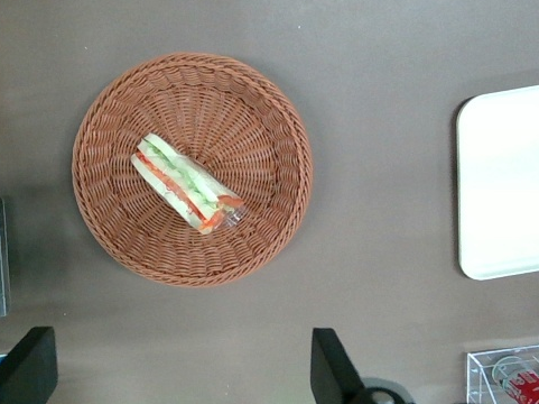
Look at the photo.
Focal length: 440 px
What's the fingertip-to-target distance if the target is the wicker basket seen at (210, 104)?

Straight-line range from the fingertips to the wicker basket seen at (210, 104): 41.9 cm.

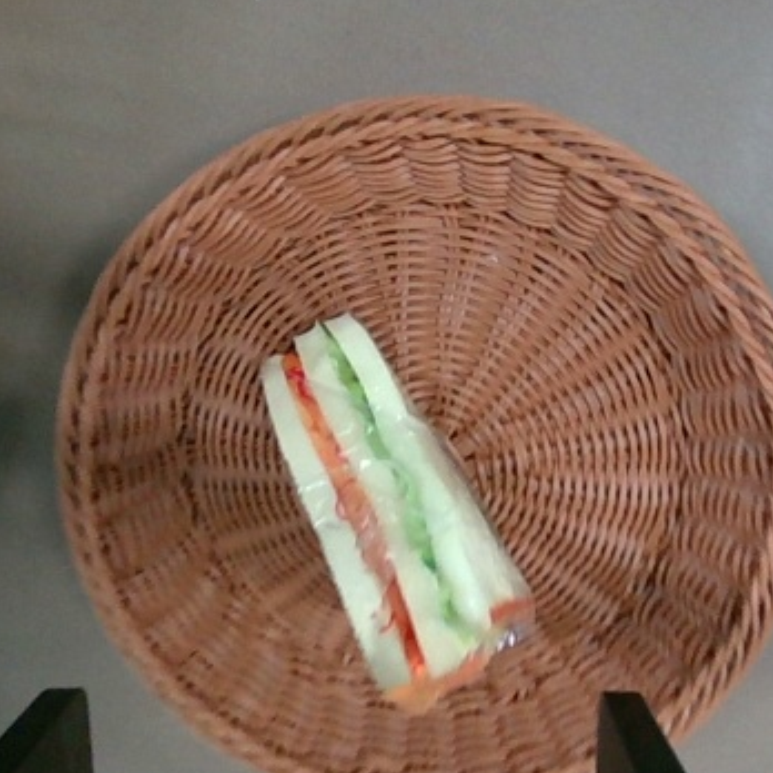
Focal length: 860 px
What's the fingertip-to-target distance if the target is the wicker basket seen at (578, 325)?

Straight-line range from the fingertips to the wicker basket seen at (578, 325): 22.4 cm.

